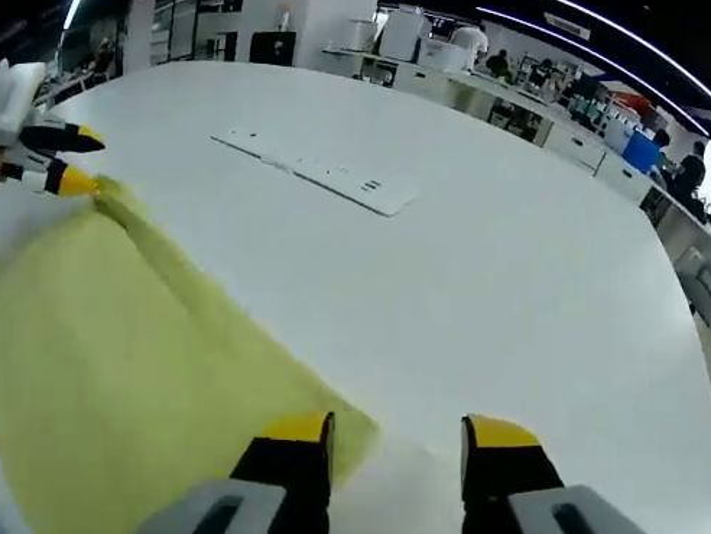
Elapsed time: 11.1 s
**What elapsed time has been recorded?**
The recorded elapsed time is 11.1 seconds.

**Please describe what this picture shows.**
The picture shows yellow-tipped robotic grippers at a large white table bearing a yellow-green cloth and a flat white strip-like object, with people and cluttered work counters in the background.

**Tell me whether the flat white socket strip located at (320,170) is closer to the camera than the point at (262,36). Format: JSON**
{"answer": true}

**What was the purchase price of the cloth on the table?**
The purchase price of the cloth cannot be determined from the photograph.

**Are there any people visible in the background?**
Yes, several people are visible in the background.

